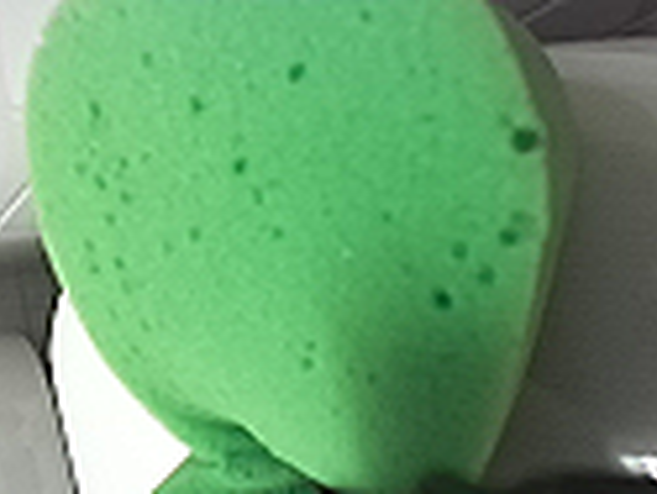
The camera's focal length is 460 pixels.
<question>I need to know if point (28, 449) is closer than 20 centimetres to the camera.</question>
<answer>No</answer>
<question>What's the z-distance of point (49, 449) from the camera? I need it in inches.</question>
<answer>About 17.0 inches from the camera.</answer>
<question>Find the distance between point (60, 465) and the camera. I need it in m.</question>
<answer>It's roughly 0.431 metres from the lens.</answer>
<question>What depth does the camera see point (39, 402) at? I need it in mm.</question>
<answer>Point (39, 402) sits about 440 millimetres away.</answer>
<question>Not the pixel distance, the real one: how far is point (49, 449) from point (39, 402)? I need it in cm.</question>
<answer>Somewhere around 4.8 centimetres.</answer>
